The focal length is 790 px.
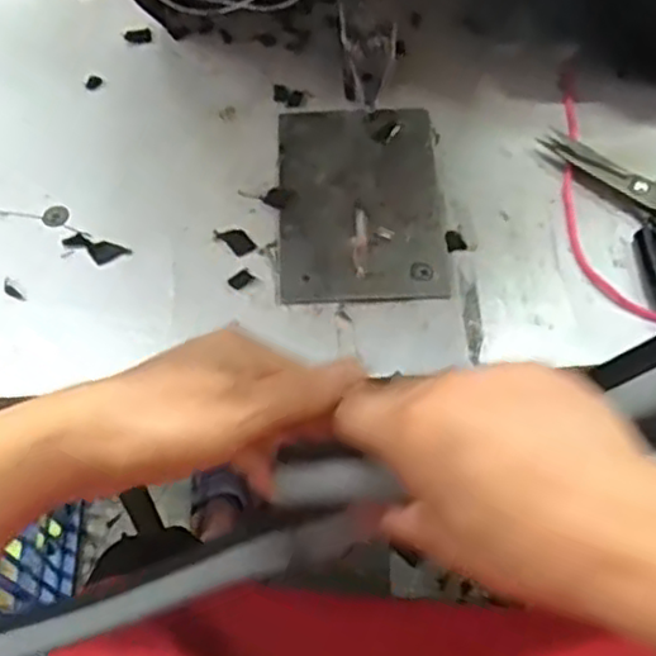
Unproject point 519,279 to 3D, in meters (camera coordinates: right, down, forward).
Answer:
(0.105, -0.027, 0.436)

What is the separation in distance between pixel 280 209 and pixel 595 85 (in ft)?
0.721

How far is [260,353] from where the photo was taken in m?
0.327

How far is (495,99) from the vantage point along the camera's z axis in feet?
1.653

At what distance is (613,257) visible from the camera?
0.445 metres

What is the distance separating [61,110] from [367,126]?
0.198 metres

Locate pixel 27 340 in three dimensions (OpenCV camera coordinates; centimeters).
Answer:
(-16.3, 0.7, 42.7)

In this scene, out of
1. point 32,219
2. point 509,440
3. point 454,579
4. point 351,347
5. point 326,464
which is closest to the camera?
point 509,440

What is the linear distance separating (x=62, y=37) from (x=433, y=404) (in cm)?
40.8

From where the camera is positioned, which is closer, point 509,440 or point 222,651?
point 509,440

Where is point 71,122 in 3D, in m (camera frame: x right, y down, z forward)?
(-0.164, -0.131, 0.507)

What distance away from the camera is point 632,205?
45.7 centimetres

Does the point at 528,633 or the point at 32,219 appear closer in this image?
the point at 32,219

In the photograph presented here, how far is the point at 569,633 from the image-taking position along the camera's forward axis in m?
0.526

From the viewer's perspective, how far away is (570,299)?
0.428 m

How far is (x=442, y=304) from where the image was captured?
16.87 inches

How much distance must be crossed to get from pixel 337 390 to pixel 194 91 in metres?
0.280

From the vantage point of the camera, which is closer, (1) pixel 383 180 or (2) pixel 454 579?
(1) pixel 383 180

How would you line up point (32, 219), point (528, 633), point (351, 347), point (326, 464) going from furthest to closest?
point (528, 633) → point (32, 219) → point (351, 347) → point (326, 464)

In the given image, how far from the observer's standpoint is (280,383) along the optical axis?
315mm

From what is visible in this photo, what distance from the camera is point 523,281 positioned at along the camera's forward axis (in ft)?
1.428

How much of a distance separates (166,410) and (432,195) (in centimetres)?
23.7

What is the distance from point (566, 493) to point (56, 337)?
287 millimetres
